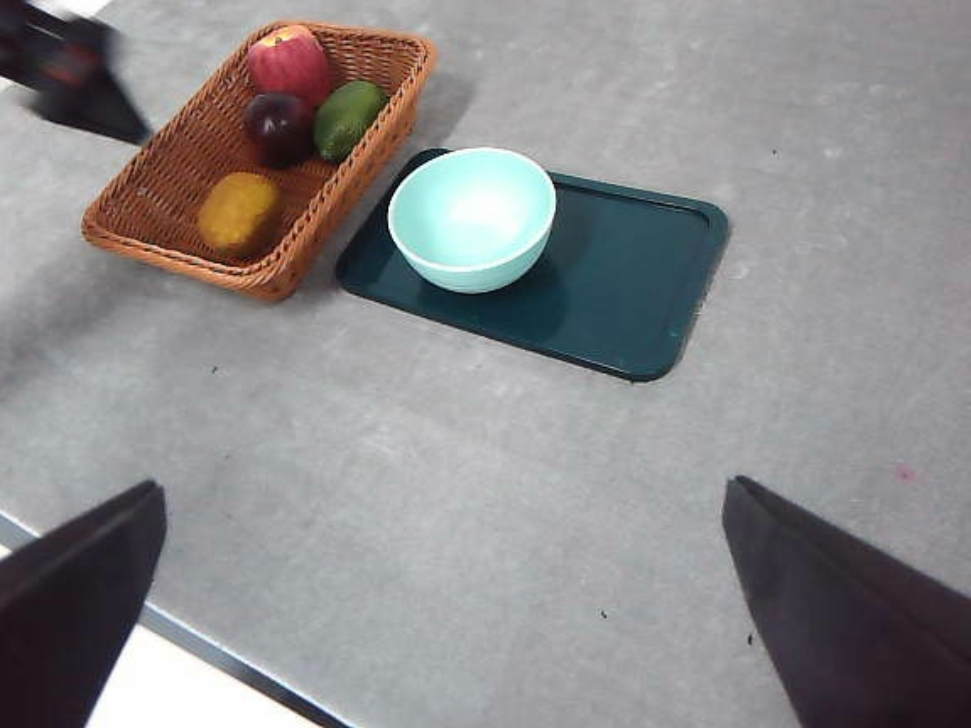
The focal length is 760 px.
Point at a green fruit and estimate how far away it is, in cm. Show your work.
Pixel: (350, 120)
Edge pixels: (317, 153), (370, 82)
Size in the image = √((370 - 317)² + (153 - 82)²) = 89 px
Physical size ≈ 7.5 cm
Depth = focal length · physical size / size in the image = 760 · 7.5 / 89 = 64.0 cm
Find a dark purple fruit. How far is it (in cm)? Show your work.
Pixel: (281, 124)
Edge pixels: (278, 93), (278, 168)
Size in the image = 168 - 93 = 75 px
Physical size ≈ 6.1 cm
Depth = focal length · physical size / size in the image = 760 · 6.1 / 75 = 61.8 cm
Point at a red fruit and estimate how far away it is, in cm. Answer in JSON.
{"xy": [287, 63], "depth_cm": 66.1}
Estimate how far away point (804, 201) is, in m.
0.563
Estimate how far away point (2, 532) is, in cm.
51.7
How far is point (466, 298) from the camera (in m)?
0.563
